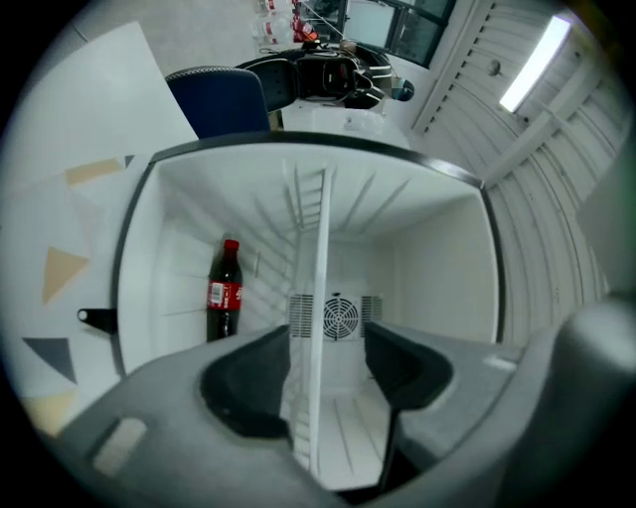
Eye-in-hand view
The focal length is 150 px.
The cola bottle at (225, 290) is at a depth of 0.24 meters.
The spot at pixel (449, 255) is at a depth of 0.19 meters.
In camera coordinates, the spot at pixel (198, 199) has a depth of 0.18 meters.
From where the picture was taken, the spot at pixel (310, 225) is about 0.29 meters away.
